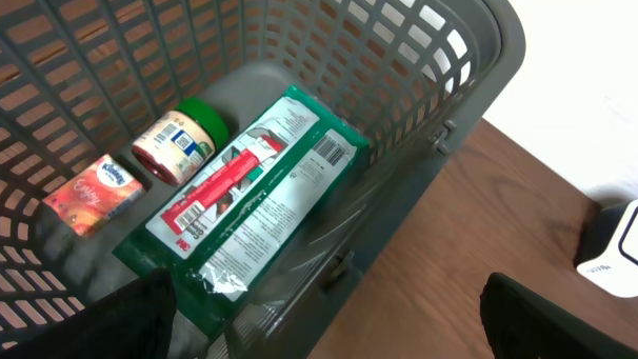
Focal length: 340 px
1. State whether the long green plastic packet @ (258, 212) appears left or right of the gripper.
left
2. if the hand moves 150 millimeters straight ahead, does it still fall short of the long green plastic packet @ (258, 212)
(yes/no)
yes
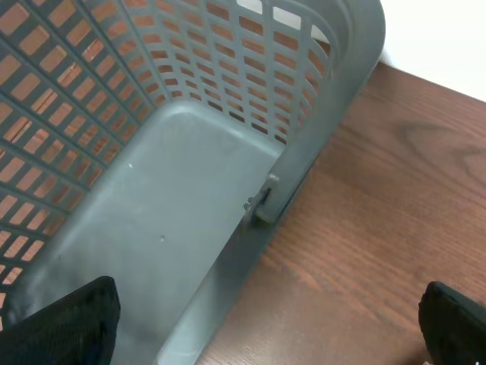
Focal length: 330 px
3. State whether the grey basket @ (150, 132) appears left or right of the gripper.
left
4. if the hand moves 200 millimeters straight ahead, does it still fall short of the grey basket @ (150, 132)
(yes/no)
yes
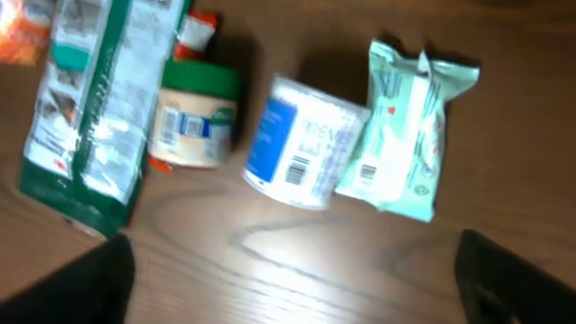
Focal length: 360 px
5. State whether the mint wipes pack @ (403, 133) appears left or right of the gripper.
right
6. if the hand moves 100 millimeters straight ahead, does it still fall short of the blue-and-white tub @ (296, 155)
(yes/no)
yes
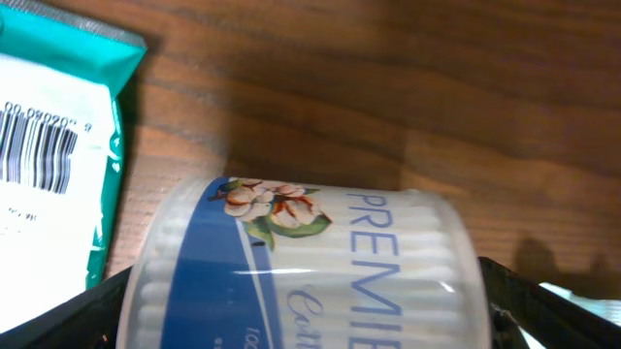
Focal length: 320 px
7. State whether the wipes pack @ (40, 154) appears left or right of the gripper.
left
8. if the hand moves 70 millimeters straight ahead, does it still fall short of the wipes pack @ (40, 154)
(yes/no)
no
